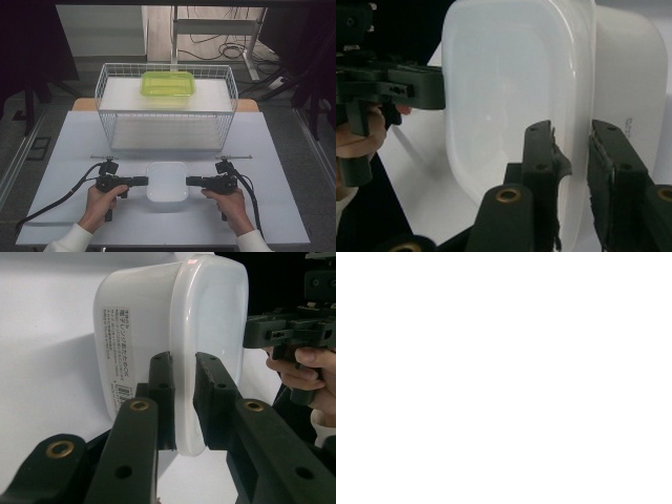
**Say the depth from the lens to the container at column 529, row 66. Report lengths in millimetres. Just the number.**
126

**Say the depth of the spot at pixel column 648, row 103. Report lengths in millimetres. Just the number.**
141

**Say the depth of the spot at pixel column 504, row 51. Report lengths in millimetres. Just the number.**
146

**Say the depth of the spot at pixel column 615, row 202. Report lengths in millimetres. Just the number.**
71

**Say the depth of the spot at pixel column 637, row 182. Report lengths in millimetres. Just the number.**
69

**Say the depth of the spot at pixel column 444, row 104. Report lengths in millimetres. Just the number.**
204

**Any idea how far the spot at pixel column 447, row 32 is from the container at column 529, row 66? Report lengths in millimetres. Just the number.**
86

